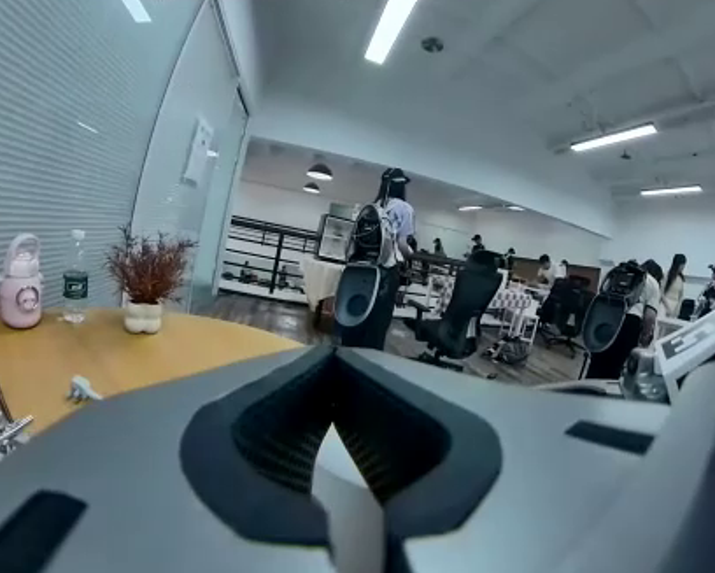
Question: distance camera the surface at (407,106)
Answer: approximately 3.12 meters

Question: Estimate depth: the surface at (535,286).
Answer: approximately 4.57 meters

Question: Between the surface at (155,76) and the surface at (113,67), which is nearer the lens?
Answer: the surface at (113,67)

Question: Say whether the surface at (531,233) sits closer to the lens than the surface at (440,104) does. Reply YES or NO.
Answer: NO

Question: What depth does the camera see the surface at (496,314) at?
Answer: approximately 4.39 meters

